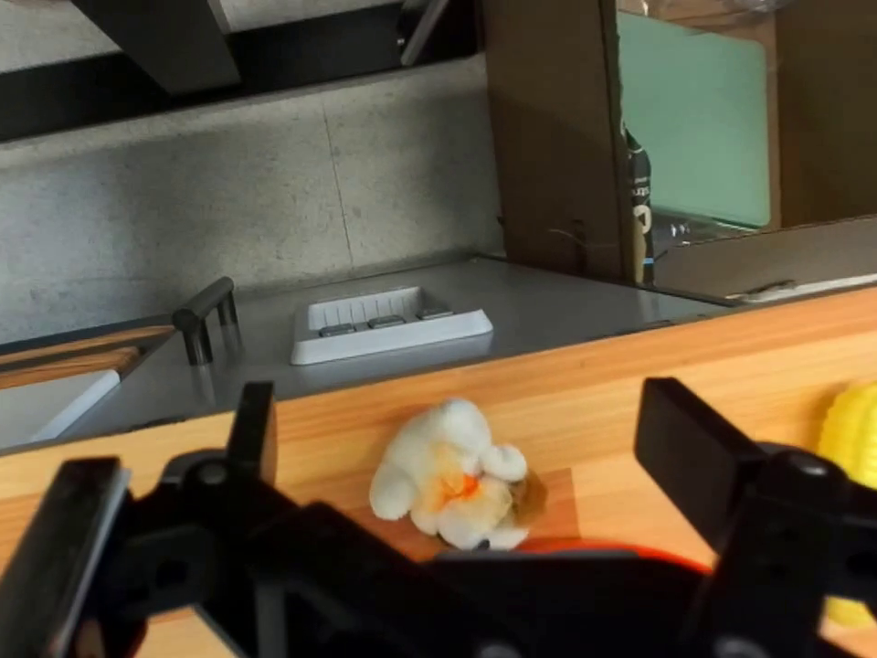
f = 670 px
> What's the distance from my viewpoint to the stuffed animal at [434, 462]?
8.4 inches
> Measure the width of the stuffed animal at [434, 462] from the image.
1.7 inches
